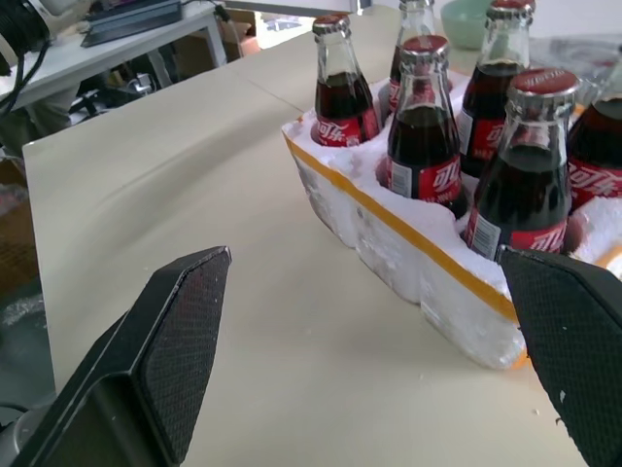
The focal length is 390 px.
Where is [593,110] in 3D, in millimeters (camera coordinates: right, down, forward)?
(169, -72, 223)

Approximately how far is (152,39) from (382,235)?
120.3cm

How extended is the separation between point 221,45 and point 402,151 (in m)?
1.29

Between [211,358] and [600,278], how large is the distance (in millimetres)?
81

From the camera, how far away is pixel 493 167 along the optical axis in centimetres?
19.7

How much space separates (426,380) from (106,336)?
243mm

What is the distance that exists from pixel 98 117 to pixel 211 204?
0.41 metres

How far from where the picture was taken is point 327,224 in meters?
0.38

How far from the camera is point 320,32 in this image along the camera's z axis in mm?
270

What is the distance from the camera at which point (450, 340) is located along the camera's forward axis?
27.4cm

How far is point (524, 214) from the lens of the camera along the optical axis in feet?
0.63

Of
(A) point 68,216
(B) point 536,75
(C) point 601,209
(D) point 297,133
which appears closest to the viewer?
(B) point 536,75

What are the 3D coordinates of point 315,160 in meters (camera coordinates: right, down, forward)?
(0.007, -0.058, 0.304)

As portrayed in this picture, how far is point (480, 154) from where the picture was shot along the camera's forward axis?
0.29 m

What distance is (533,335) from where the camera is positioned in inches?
3.44

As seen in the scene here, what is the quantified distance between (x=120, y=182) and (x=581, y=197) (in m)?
0.51

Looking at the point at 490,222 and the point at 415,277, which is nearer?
the point at 490,222

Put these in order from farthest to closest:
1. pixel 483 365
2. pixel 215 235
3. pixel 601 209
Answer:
pixel 215 235 > pixel 483 365 > pixel 601 209

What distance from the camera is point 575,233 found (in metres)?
0.21

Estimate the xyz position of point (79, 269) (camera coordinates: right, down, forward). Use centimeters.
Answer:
(-24.5, 4.0, 40.9)

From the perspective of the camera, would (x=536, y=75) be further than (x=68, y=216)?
No

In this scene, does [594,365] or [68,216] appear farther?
[68,216]

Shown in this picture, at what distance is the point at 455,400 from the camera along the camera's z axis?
0.25m
